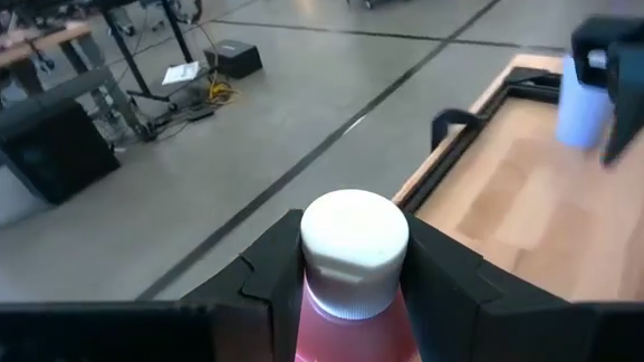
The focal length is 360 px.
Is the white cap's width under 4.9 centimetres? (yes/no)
Yes.
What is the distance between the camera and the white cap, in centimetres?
9.2 centimetres.
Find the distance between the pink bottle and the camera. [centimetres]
9.7 centimetres.
